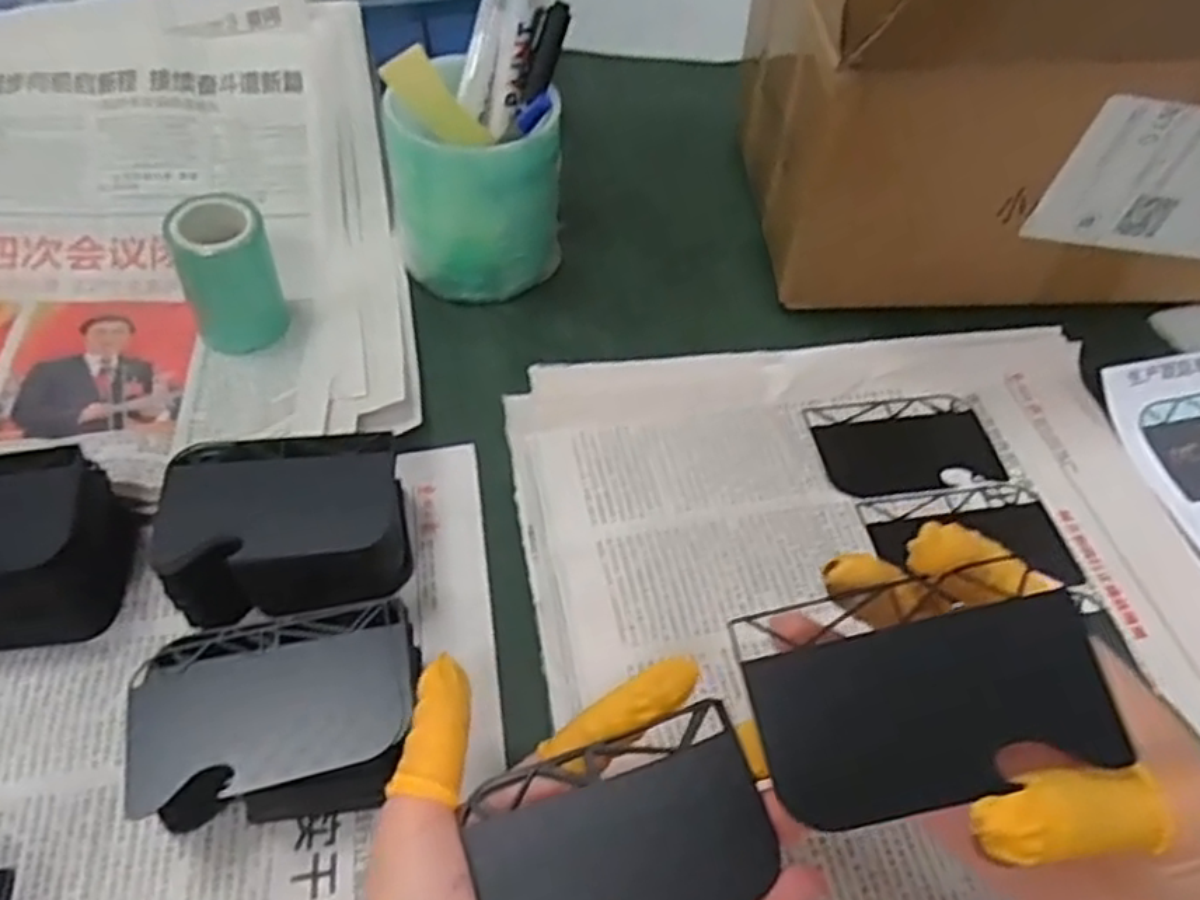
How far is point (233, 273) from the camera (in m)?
0.397
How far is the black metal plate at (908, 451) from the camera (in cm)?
42.0
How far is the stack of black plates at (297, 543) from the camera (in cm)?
34.1
